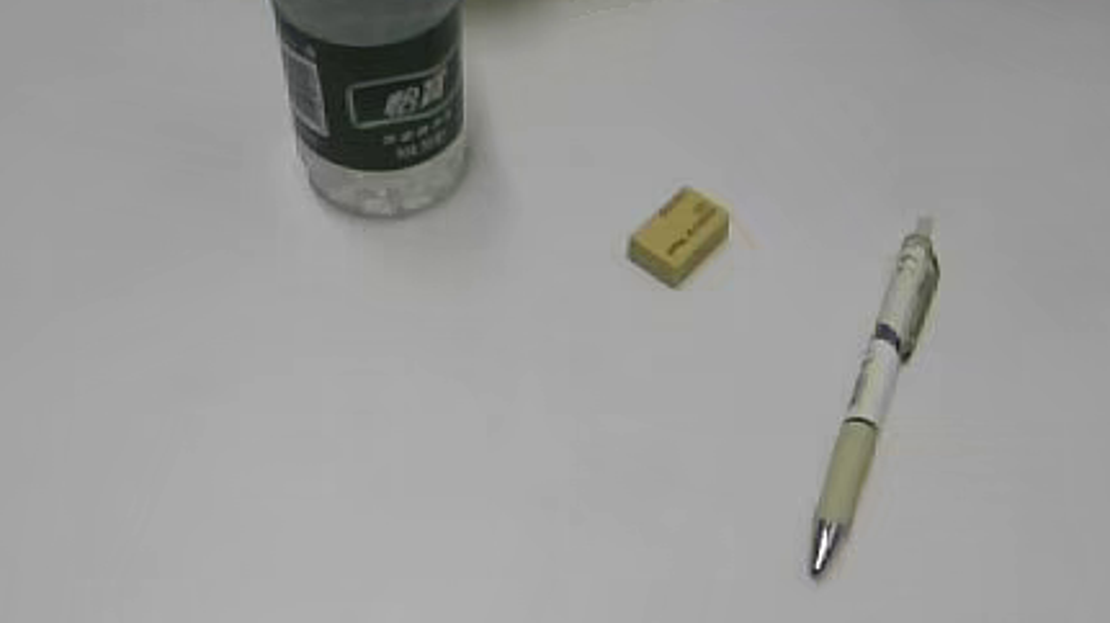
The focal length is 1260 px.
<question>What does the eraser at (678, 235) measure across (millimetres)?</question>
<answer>About 23 mm.</answer>
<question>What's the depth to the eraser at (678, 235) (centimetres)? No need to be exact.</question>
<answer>About 43 cm.</answer>
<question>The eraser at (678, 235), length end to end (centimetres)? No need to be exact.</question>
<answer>About 4 cm.</answer>
